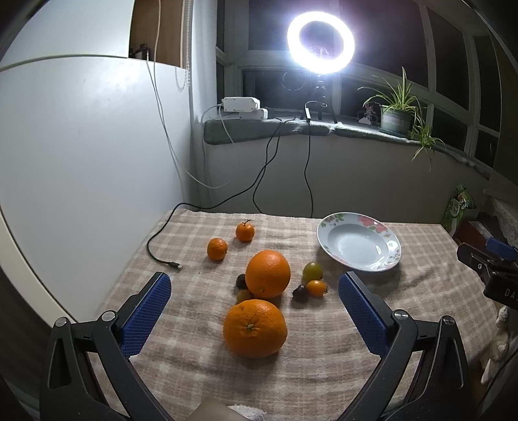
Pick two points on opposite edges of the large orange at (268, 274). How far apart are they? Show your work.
Real size ≈ 6.3 cm
Edges: (245, 274), (290, 274)
Size in pixels = 290 - 245 = 45 px
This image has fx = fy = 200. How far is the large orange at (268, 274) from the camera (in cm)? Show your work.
Distance = focal length × real size / size in pixels = 200 × 6.3 / 45 = 28.0 cm
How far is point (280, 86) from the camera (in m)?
1.169
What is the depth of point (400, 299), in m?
0.253
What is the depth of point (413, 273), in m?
0.295
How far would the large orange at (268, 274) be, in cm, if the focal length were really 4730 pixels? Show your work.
Distance = focal length × real size / size in pixels = 4730 × 6.3 / 45 = 662.2 cm
